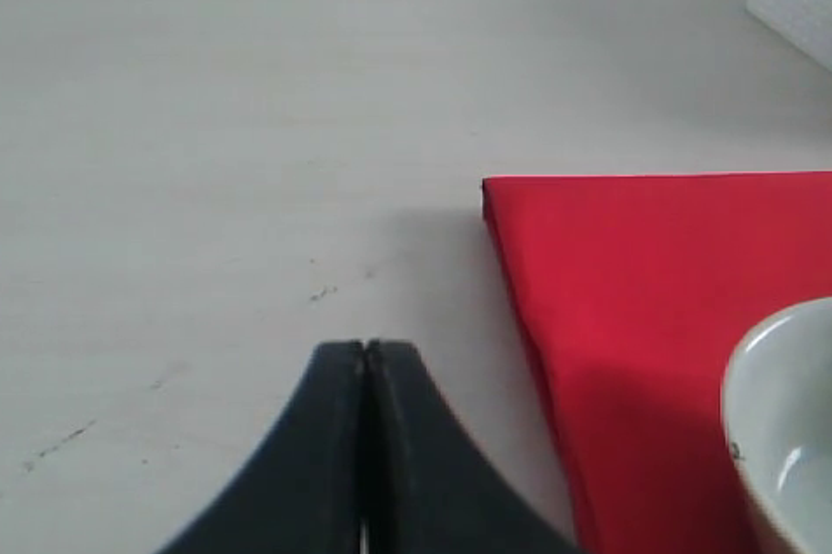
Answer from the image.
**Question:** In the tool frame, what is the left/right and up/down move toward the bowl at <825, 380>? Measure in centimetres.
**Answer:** It's 14.9 cm to the right and 9.0 cm down.

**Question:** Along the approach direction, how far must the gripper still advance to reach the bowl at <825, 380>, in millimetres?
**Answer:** 141 mm in the pointing direction.

